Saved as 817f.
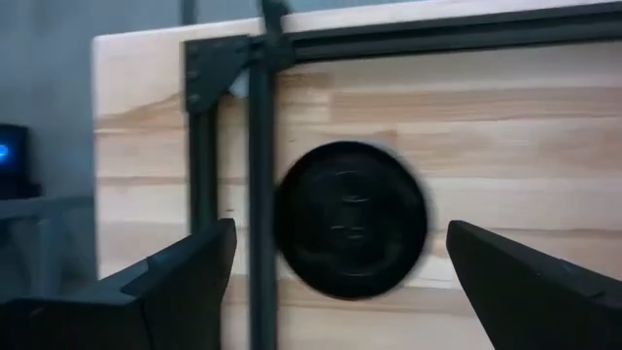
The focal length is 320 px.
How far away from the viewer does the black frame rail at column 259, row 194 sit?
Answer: 26 cm.
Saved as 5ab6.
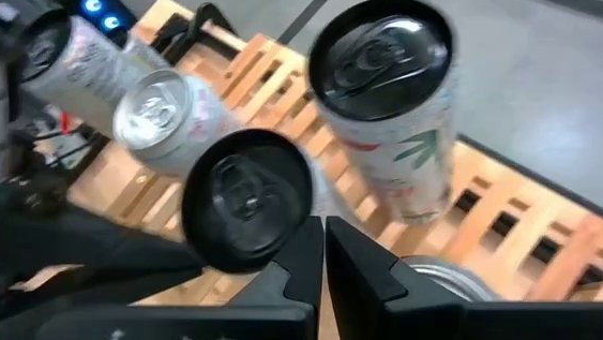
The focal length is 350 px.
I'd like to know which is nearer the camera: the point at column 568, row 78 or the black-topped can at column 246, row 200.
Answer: The black-topped can at column 246, row 200.
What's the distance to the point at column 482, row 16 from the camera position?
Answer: 141 cm.
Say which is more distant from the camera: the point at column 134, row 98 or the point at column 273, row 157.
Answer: The point at column 134, row 98.
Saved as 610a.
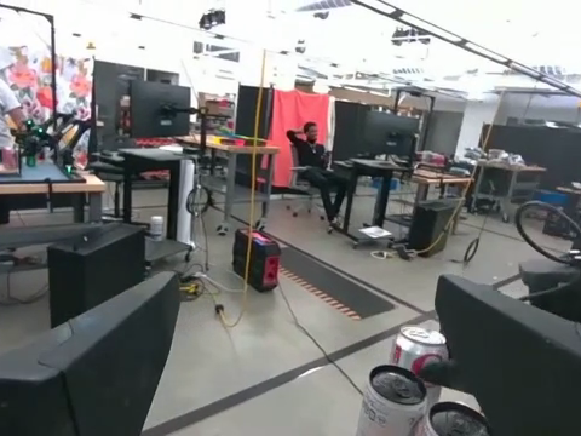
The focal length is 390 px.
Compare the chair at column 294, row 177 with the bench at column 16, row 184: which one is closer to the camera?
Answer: The bench.
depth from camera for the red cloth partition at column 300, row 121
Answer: 586 cm.
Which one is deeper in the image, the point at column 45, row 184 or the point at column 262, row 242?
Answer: The point at column 262, row 242.
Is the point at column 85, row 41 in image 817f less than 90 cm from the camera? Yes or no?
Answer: No.
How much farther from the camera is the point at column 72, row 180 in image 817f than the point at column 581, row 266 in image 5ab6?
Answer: 112 cm.
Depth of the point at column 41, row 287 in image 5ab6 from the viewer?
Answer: 13 cm.
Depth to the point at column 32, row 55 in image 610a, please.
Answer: 325 cm.
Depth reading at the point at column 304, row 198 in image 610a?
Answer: 629 cm.
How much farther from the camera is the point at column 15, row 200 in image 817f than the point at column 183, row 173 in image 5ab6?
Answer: 75 cm.
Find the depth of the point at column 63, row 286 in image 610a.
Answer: 207 cm.
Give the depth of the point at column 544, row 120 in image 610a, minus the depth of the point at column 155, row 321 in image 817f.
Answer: 589 cm.
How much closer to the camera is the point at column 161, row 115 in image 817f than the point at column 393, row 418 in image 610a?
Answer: 7 cm.
